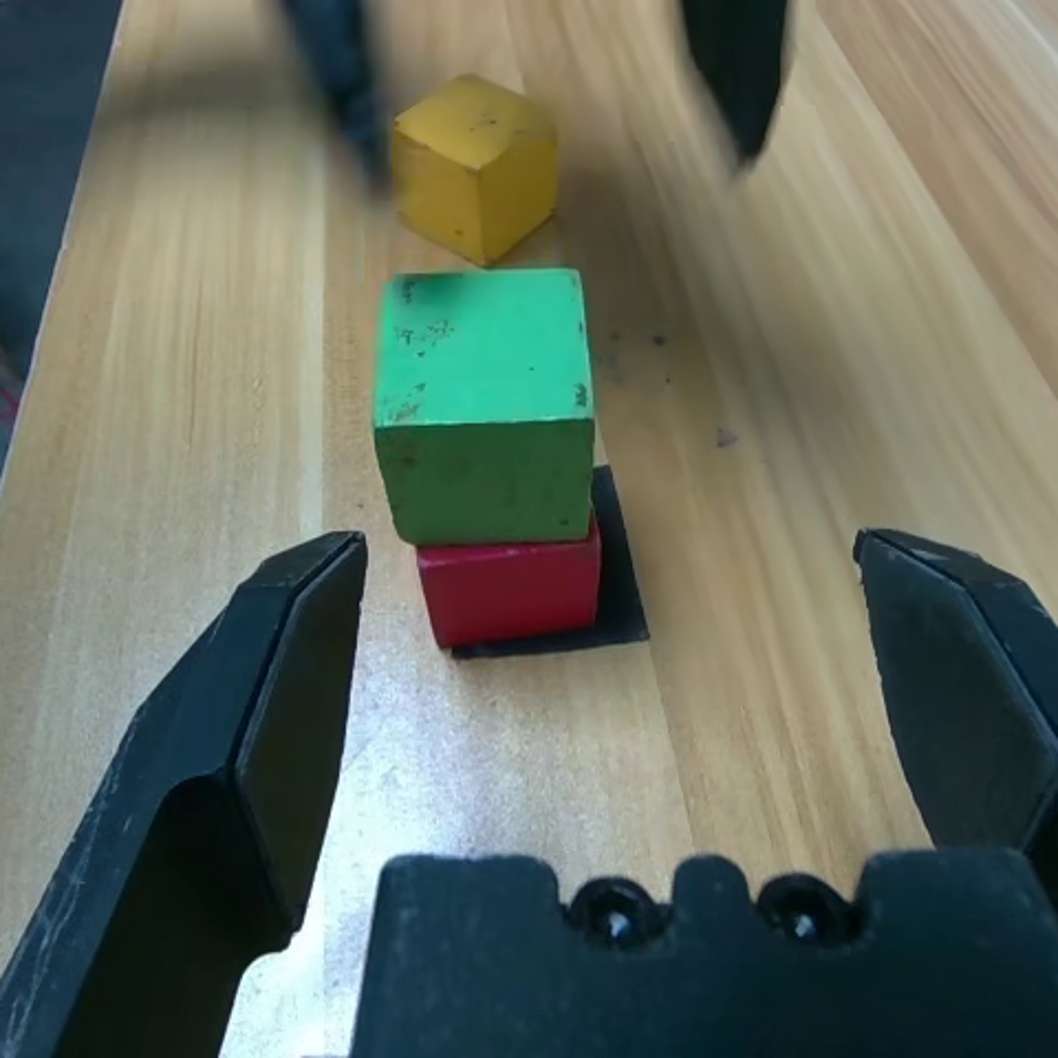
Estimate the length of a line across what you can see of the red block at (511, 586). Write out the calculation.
Physical size: about 3.9 cm
Edge pixels: (426, 602), (600, 570)
Size in pixels = sqrt((600 - 426)^2 + (602 - 570)^2) = 177 px
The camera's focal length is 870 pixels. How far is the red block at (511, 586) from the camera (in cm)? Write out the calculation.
Distance = focal length * physical size / size in pixels = 870 * 3.9 / 177 = 19.2 cm
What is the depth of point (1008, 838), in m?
0.084
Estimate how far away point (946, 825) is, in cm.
9.8
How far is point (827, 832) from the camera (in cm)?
18.4
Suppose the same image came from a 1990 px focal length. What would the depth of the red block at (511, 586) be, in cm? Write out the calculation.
Distance = focal length * physical size / size in pixels = 1990 * 3.9 / 177 = 43.8 cm
